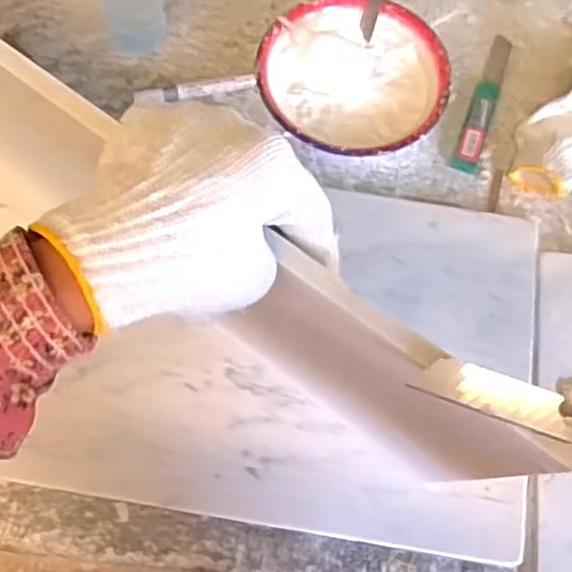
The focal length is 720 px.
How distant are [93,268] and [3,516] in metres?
0.391

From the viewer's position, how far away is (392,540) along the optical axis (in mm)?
568

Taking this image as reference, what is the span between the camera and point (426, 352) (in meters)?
0.289

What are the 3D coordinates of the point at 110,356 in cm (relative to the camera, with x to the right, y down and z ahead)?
(-15.0, 6.1, 60.3)

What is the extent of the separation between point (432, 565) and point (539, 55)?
517mm

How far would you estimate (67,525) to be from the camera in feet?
1.818

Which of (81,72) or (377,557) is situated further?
(81,72)

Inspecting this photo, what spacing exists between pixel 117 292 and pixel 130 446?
1.186 ft

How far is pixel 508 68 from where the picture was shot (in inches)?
29.89

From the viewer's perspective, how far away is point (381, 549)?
0.567m

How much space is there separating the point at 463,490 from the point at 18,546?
1.177 feet

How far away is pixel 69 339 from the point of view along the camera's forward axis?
0.250 m

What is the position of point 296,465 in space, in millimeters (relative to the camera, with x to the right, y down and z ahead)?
(8, 148, 580)

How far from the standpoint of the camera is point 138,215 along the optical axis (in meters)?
0.261

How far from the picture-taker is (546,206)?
0.699m

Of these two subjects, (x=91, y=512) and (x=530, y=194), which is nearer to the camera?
(x=91, y=512)

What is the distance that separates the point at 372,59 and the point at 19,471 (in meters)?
0.494

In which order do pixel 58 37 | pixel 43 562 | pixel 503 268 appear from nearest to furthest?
pixel 43 562 < pixel 503 268 < pixel 58 37

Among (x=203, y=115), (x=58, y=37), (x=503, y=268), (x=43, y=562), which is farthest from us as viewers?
(x=58, y=37)

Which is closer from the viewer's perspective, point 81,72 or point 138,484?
point 138,484

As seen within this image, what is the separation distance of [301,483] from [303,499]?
0.042 feet

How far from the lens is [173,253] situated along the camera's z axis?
262 mm

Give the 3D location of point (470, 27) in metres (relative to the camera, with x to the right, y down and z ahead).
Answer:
(0.188, -0.264, 0.779)
